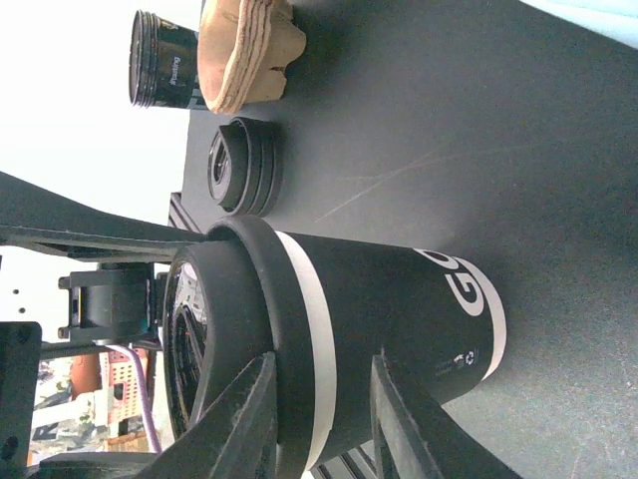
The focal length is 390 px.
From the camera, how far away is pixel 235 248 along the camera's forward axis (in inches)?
4.24

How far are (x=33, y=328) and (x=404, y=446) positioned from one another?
0.153 m

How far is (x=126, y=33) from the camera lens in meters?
0.595

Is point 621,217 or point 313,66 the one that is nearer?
point 621,217

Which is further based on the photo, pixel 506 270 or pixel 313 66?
pixel 313 66

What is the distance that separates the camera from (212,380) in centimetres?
9.0

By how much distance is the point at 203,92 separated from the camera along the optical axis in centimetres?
33.2

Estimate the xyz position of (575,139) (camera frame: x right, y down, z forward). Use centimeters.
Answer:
(9.4, -3.7, 13.9)

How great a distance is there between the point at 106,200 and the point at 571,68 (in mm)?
697

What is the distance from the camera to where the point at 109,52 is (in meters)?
0.593

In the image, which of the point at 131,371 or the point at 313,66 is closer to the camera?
the point at 313,66

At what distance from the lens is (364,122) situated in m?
0.242

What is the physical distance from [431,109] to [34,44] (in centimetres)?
61.5

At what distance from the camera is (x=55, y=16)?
1.799 feet

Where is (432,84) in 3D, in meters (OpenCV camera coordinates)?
(0.059, -0.079, 0.197)

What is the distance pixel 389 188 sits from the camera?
0.223m

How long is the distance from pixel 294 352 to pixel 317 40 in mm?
265
